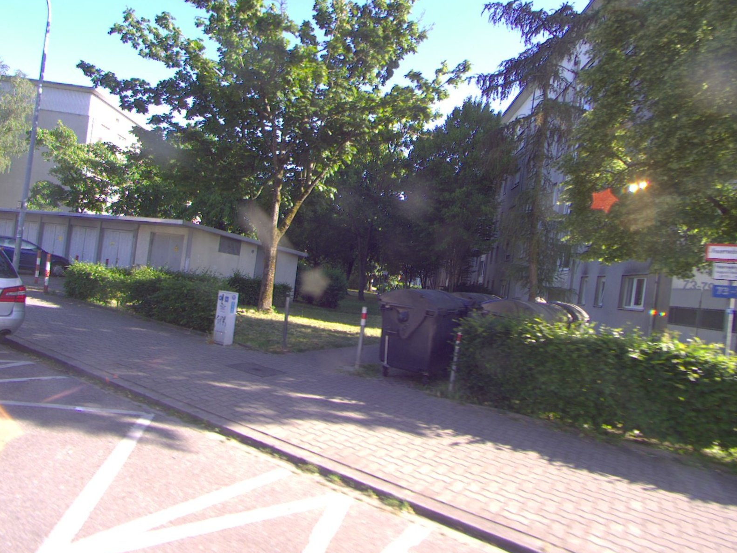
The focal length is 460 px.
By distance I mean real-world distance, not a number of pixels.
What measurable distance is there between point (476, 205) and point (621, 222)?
19828mm

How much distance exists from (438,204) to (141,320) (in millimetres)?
21808

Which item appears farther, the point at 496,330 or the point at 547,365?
the point at 496,330

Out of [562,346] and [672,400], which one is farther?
[562,346]

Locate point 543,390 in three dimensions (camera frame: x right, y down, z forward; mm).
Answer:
(2218, 1394, 5806)

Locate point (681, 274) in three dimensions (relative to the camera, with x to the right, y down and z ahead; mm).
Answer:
(5220, -31, 7703)

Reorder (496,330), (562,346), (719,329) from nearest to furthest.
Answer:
(562,346) → (496,330) → (719,329)

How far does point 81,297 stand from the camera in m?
11.9

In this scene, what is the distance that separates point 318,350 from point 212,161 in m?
8.57

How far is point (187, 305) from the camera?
9.60 m

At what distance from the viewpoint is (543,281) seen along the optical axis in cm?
1640

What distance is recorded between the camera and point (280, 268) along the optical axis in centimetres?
2118

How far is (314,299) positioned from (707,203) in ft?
57.7

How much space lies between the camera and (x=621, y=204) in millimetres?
9717

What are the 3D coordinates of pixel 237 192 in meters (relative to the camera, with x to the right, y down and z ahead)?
(-3.64, -2.24, 12.79)

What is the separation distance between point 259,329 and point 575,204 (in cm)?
820

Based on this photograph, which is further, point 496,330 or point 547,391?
point 496,330

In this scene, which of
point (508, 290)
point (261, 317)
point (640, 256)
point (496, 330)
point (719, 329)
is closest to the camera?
point (496, 330)

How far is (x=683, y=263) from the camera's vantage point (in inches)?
290

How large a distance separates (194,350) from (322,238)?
34.5m

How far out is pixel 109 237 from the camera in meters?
20.3

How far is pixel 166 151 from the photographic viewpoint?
1373cm

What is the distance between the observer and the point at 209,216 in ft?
93.5
